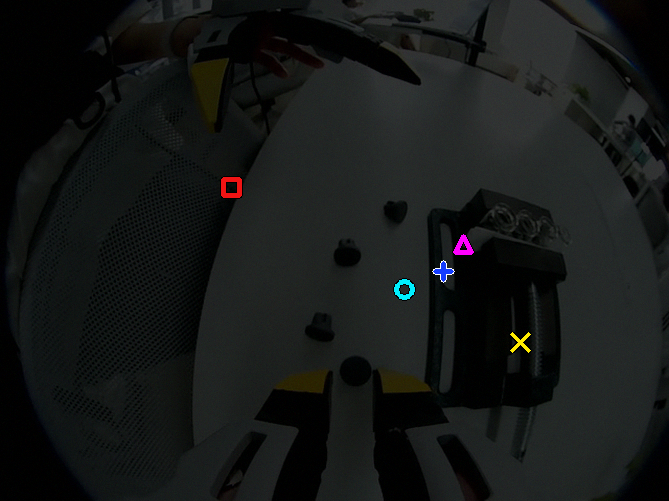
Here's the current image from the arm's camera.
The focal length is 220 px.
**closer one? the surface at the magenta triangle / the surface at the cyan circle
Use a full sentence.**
Checking the surface at the magenta triangle against the surface at the cyan circle, the one with less depth is the surface at the magenta triangle.

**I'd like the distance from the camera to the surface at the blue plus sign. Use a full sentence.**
Along the camera's viewing axis, the surface at the blue plus sign is 0.155 m out.

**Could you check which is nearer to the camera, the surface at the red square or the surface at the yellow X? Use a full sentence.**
Of the two, the surface at the red square and the surface at the yellow X, the one nearest the camera is the surface at the yellow X.

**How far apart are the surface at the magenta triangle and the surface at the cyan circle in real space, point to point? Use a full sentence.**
Taking depth into account, the surface at the magenta triangle and the surface at the cyan circle are 0.052 m apart.

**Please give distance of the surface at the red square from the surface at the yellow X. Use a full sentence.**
Measured in 3D, the distance from the surface at the red square to the surface at the yellow X is 0.309 m.

